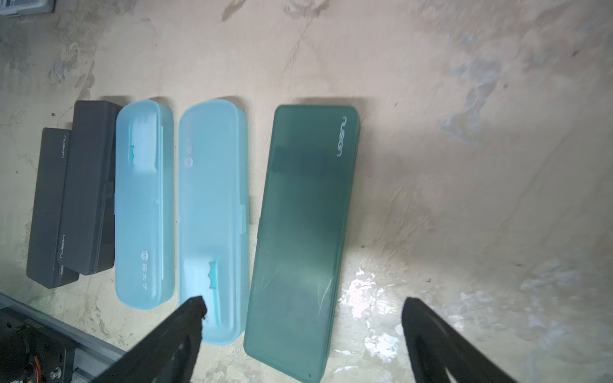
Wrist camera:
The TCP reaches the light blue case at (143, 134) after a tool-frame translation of 7 in left, 1 in up and 7 in forward.
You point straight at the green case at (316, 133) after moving 0 in right and 2 in up.
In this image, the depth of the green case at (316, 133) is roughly 7 in.
